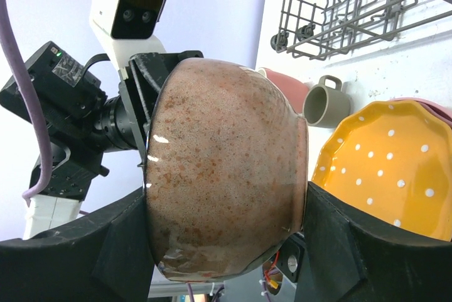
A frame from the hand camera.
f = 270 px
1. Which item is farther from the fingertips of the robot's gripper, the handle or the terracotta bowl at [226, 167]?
the handle
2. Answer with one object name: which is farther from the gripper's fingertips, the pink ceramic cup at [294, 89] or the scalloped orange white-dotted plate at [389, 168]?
the pink ceramic cup
